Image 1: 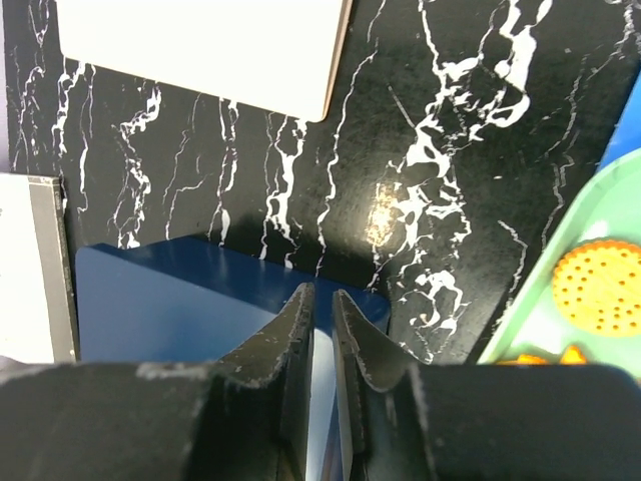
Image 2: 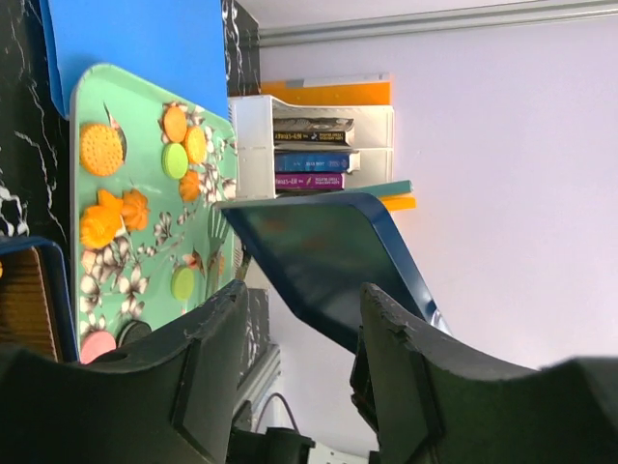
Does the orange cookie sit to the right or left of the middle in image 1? right
